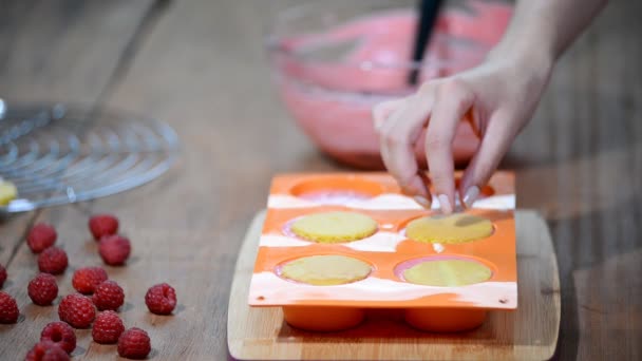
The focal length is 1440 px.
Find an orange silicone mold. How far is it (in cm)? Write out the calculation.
Position in the image: (381, 254)
Edges: (259, 248), (514, 263)
Span in pixels = sqrt((514 - 259)**2 + (263 - 248)**2) = 255 px
Physical span ~ 17.5 cm
Distance = focal length * physical span / span in pixels = 1440 * 17.5 / 255 = 98.8 cm
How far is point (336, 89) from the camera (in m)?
1.253
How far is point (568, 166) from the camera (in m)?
1.311
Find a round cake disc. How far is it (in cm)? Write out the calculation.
Position in the image: (325, 269)
Edges: (281, 270), (371, 269)
Span in pixels = sqrt((371 - 281)**2 + (270 - 269)**2) = 90 px
Physical span ~ 6.0 cm
Distance = focal length * physical span / span in pixels = 1440 * 6.0 / 90 = 96.0 cm
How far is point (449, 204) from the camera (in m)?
1.027
